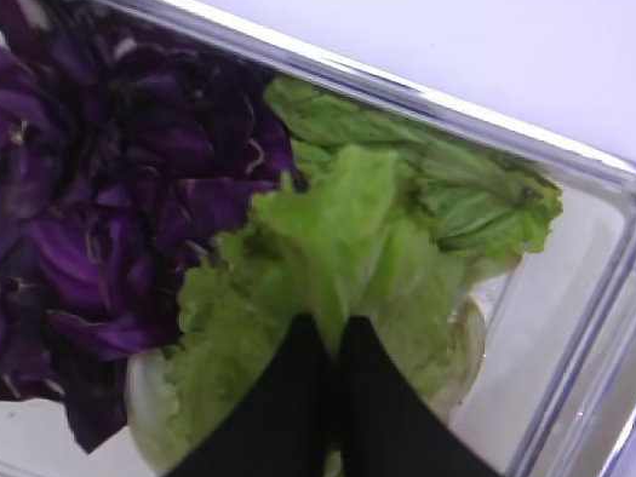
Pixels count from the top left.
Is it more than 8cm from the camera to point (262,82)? yes
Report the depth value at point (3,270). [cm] 18.7cm
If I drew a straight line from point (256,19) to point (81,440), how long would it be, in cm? 13.0cm
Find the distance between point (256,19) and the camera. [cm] 17.4cm
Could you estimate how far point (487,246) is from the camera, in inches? 6.9in
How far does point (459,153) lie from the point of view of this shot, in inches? 6.3in
